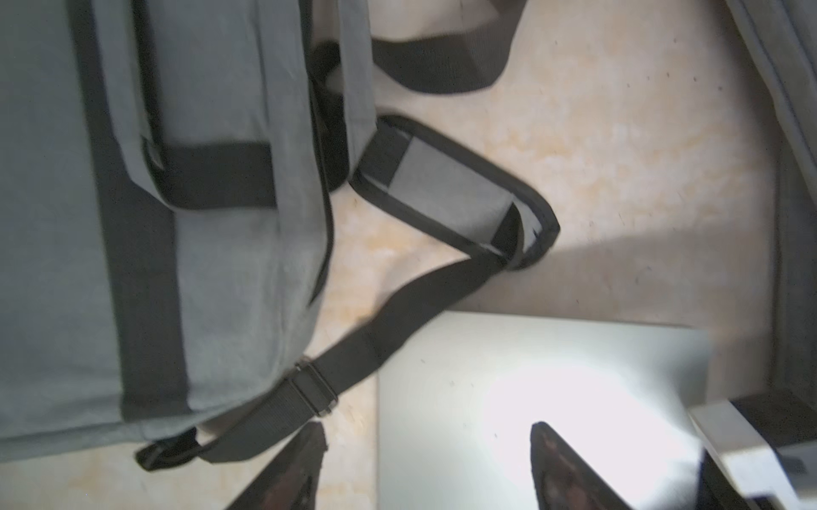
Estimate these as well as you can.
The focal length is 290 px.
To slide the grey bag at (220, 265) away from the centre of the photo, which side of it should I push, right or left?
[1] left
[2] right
[2] right
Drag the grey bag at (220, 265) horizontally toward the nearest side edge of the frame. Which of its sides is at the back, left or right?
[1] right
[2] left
[1] right
